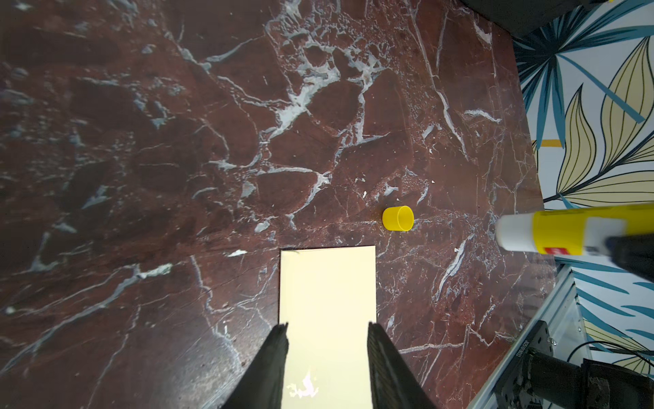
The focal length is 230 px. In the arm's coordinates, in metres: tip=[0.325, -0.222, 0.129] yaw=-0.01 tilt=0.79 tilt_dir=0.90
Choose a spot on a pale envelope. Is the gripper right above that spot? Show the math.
Pale envelope: at (328, 297)
Going straight down, the gripper lands at: (255, 285)
Gap right in the image ≈ 0.069 m
Gap up in the image ≈ -0.018 m
Image right, in the arm's axes = (cos(yaw), sin(yaw)) = (cos(-0.01), sin(-0.01)) = (1.000, -0.010)
Image up, in the arm's axes = (-sin(yaw), cos(yaw)) = (0.010, 1.000)
Move = gap right × image right + gap up × image up = 0.069 × (1.000, -0.010) + (-0.018) × (0.010, 1.000) = (0.069, -0.019) m
New position = tip + move = (0.325, -0.222) + (0.069, -0.019) = (0.394, -0.241) m
Distance to move = √(0.069² + (-0.019)²) = 0.072 m
Lined up (within 0.02 m)? 0.072 ≥ 0.02, so no
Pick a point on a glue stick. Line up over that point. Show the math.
Glue stick: at (573, 232)
Going straight down, the gripper lands at: (255, 285)
Gap right in the image ≈ 0.129 m
Gap up in the image ≈ 0.038 m
Image right, in the arm's axes = (cos(yaw), sin(yaw)) = (cos(-0.01), sin(-0.01)) = (1.000, -0.010)
Image up, in the arm's axes = (-sin(yaw), cos(yaw)) = (0.010, 1.000)
Move = gap right × image right + gap up × image up = 0.129 × (1.000, -0.010) + 0.038 × (0.010, 1.000) = (0.129, 0.037) m
New position = tip + move = (0.325, -0.222) + (0.129, 0.037) = (0.454, -0.185) m
Distance to move = √(0.129² + 0.037²) = 0.134 m
Lined up to begin with (within 0.02 m)? 0.134 ≥ 0.02, so no
